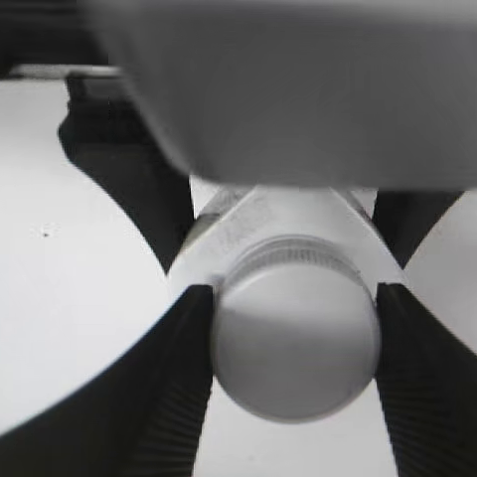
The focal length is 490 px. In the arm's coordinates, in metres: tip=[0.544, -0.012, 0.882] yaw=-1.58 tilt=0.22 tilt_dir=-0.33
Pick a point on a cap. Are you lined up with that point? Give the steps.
Cap: pixel (294, 343)
Spot straight below the gripper: (296, 322)
Offset right in the picture ≈ -0.002 m
Offset up in the picture ≈ 0.002 m
Picture right, in the arm's axes = (cos(yaw), sin(yaw)) = (cos(-1.58), sin(-1.58)) = (-0.009, -1.000)
Picture up, in the arm's axes = (-sin(yaw), cos(yaw)) = (1.000, -0.009)
Move = offset right × picture right + offset up × picture up = -0.002 × (-0.009, -1.000) + 0.002 × (1.000, -0.009) = (0.002, 0.002) m
New position = tip + move = (0.544, -0.012) + (0.002, 0.002) = (0.546, -0.010) m
Length of the move = √(0.002² + 0.002²) = 0.003 m
Lined up (within 0.02 m)? 0.003 < 0.02, so yes
